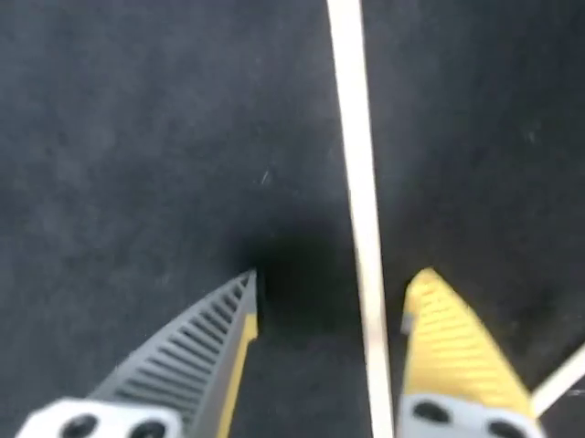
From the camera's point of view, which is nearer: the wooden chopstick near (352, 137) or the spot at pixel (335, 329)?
wooden chopstick near (352, 137)
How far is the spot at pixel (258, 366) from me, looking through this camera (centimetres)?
12.5
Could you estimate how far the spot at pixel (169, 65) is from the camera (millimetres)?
86
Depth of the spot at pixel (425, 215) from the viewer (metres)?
0.101
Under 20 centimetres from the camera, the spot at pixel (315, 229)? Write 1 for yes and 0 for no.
1
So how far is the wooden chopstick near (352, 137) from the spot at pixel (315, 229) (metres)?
0.025
